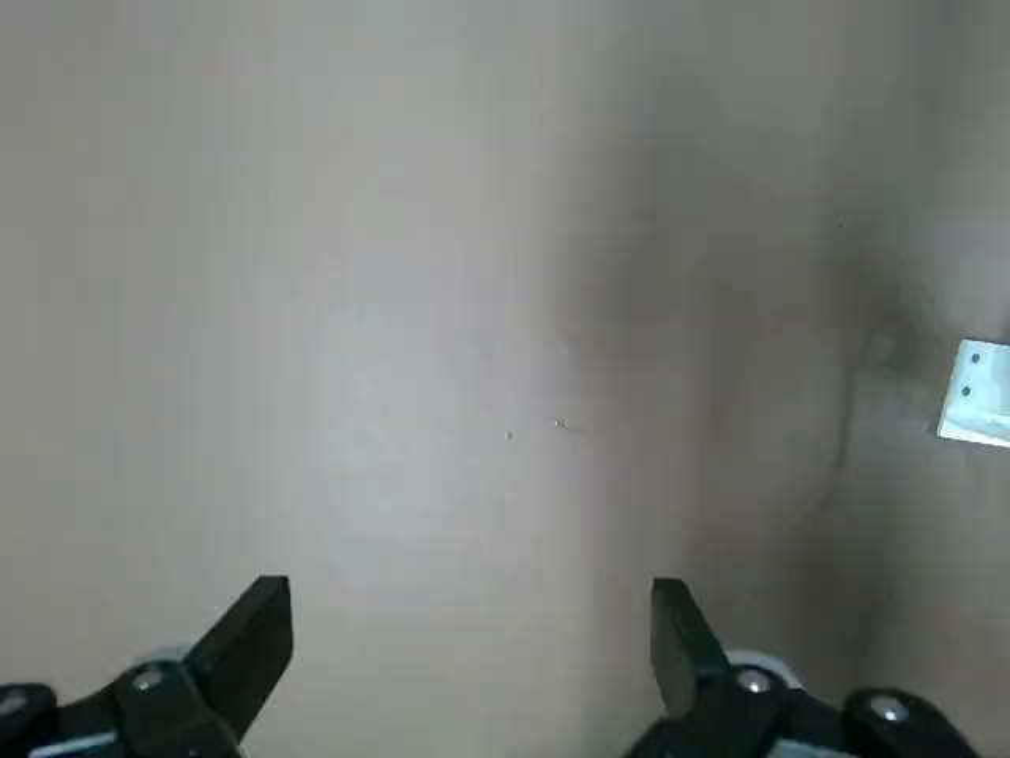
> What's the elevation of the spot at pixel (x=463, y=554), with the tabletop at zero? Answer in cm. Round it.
0 cm
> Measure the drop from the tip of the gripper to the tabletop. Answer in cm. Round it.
46 cm
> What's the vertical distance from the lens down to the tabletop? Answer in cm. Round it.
60 cm
